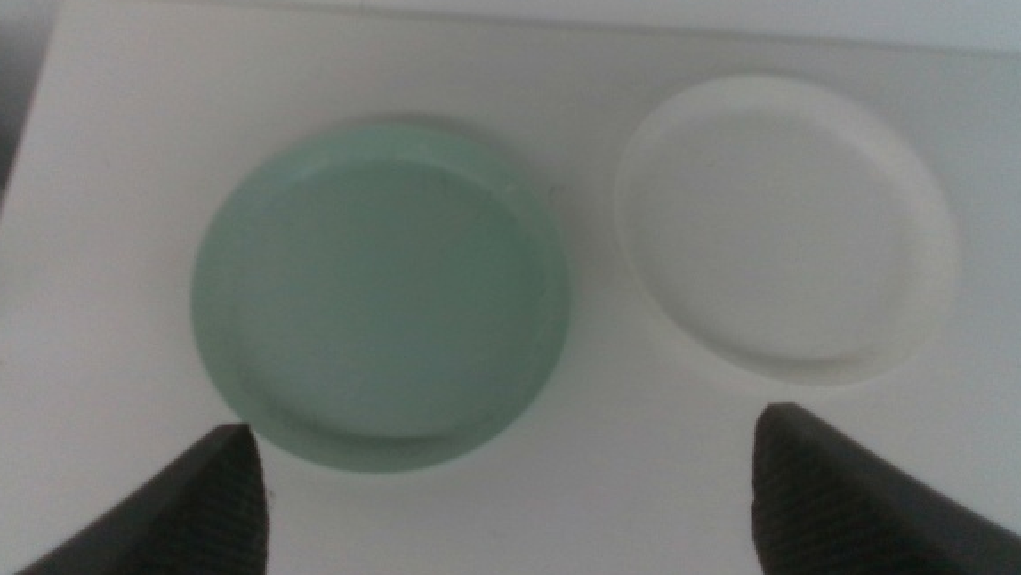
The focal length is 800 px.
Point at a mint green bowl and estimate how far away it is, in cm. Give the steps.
Pixel: (379, 292)
Edges: (191, 297), (568, 297)
Apparent span = 568 - 191 = 377 px
True span: about 19.2 cm
Depth = focal length * true span / apparent span = 800 * 19.2 / 377 = 40.7 cm
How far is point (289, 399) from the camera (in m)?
0.396
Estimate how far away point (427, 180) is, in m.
0.457
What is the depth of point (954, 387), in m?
0.443
